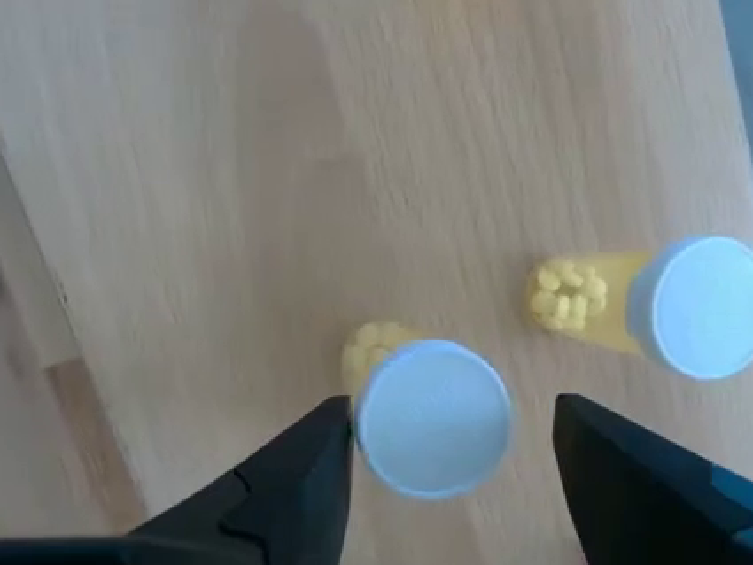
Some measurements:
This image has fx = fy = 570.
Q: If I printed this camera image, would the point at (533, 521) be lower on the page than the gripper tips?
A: yes
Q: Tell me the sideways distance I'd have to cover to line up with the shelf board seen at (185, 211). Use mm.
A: 66 mm to the left
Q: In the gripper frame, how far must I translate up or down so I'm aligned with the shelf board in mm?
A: 31 mm up
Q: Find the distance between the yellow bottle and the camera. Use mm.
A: 94 mm
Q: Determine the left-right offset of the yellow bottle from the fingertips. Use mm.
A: 6 mm to the left
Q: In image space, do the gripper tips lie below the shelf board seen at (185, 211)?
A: yes
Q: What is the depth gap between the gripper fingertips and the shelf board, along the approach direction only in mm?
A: 46 mm
